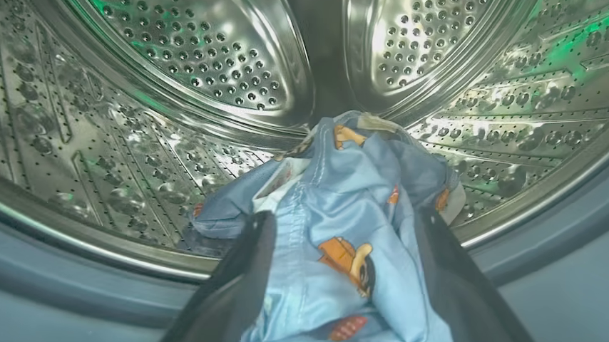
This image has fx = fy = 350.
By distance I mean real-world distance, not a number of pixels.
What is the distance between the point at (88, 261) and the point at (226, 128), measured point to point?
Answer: 24.0 cm
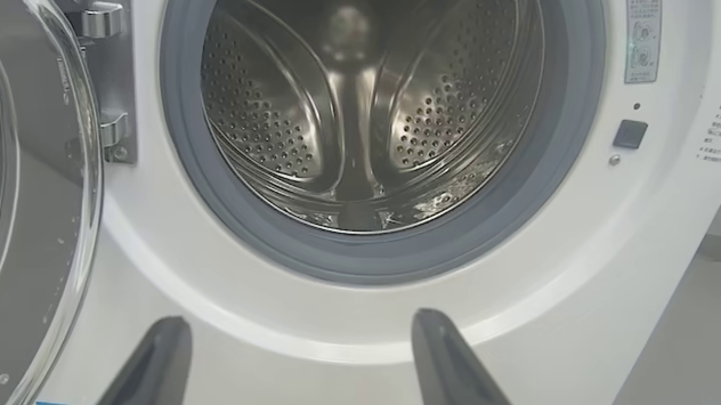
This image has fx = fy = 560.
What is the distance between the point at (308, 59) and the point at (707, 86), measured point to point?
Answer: 45.8 cm
